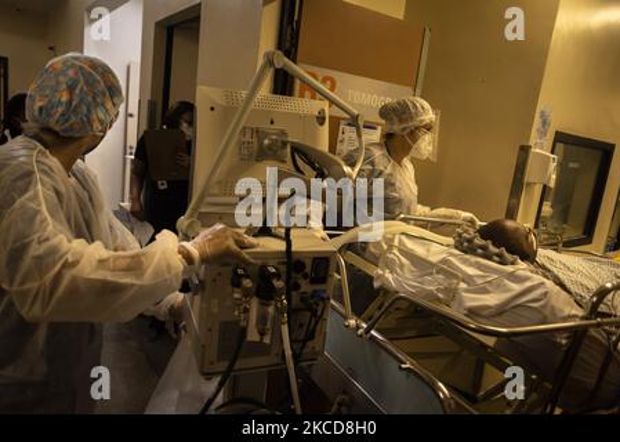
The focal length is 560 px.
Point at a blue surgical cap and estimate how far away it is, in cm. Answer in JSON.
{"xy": [75, 95], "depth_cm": 149.3}
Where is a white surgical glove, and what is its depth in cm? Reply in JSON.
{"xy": [223, 245], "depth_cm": 144.7}
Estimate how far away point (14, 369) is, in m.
1.519
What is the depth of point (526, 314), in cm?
165.4
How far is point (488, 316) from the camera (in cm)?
170.5
